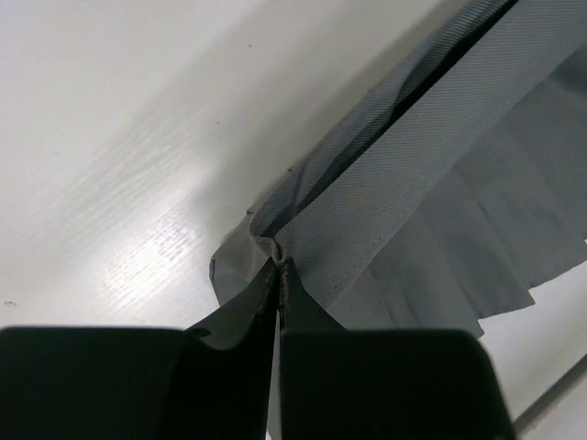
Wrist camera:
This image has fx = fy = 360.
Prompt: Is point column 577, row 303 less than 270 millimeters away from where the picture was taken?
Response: No.

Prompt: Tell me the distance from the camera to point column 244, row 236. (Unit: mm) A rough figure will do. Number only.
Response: 294

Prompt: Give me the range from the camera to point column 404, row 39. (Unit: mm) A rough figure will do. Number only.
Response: 292

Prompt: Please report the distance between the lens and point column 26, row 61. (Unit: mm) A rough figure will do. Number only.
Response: 257

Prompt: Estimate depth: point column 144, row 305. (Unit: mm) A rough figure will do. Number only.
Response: 294

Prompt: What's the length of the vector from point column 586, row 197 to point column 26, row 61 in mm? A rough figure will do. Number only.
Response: 459

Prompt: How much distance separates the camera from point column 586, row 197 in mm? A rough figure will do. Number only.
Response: 308

